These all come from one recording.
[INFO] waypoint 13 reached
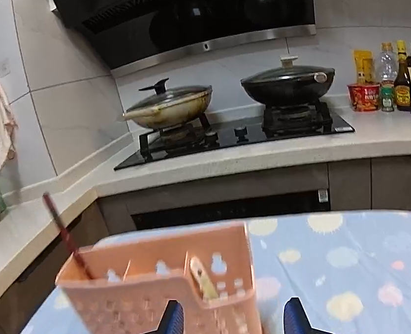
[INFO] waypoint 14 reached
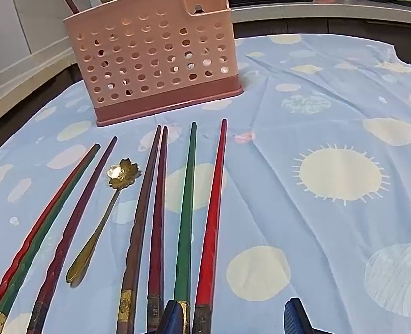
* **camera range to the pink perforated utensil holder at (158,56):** 32.5 cm
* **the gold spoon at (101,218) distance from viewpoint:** 21.3 cm
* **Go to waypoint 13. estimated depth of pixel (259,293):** 37.2 cm
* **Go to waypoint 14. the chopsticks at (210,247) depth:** 16.8 cm
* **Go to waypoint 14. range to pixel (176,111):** 34.7 cm
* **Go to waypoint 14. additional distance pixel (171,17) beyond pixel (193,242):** 12.7 cm
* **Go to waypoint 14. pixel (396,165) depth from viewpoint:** 19.9 cm
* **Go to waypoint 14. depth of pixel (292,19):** 78.7 cm
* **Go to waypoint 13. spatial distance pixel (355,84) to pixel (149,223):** 90.3 cm
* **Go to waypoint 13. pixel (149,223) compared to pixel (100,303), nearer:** pixel (100,303)
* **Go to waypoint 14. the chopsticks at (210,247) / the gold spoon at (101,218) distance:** 9.1 cm
